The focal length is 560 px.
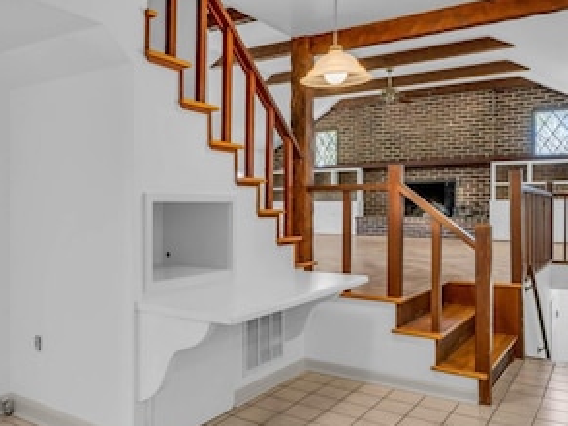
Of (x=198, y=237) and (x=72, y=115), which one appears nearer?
(x=72, y=115)

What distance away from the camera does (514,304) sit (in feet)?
15.6

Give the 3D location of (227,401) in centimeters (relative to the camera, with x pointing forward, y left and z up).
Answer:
(350, 37, -118)

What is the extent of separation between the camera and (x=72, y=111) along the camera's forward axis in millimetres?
3000

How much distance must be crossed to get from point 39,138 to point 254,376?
207 centimetres

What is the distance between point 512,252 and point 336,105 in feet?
24.1

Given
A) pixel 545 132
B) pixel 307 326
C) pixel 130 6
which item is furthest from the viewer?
pixel 545 132

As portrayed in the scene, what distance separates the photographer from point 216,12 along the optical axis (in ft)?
11.1

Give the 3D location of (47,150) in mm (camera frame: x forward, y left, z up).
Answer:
(3121, 1382, 366)

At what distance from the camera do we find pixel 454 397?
12.6 feet

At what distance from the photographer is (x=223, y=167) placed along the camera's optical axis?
3.43 metres

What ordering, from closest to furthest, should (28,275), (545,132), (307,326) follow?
(28,275), (307,326), (545,132)

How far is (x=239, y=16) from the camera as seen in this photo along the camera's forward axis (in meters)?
4.62

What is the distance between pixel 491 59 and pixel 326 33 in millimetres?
4769

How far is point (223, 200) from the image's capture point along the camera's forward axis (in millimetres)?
3394

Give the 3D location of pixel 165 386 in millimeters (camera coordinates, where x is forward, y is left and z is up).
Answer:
(2979, 649, -936)

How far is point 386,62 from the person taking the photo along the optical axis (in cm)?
713

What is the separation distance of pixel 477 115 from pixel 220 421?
846 centimetres

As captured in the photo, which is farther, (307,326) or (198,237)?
(307,326)

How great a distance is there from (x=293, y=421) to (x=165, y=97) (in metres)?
2.04

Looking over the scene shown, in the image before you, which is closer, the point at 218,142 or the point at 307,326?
the point at 218,142

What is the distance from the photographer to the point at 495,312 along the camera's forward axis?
4.83 meters

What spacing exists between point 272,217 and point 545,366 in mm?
2514
